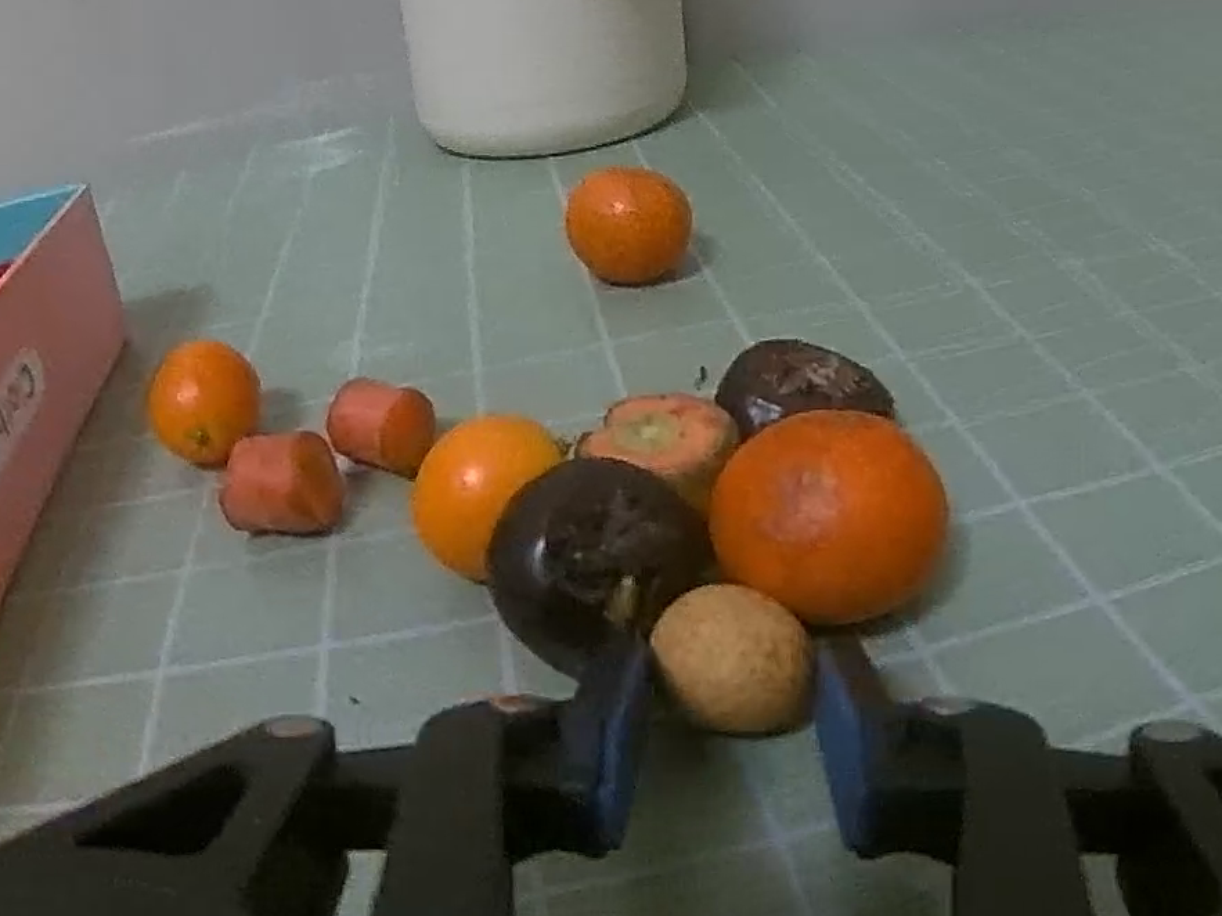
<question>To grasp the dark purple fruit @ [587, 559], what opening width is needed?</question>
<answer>The dark purple fruit @ [587, 559]: about 37 millimeters.</answer>
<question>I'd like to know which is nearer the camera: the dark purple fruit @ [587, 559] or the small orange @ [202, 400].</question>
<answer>The dark purple fruit, it seems.</answer>
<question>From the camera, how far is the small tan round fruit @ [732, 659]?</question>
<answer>The camera is 157 millimeters from the small tan round fruit @ [732, 659].</answer>
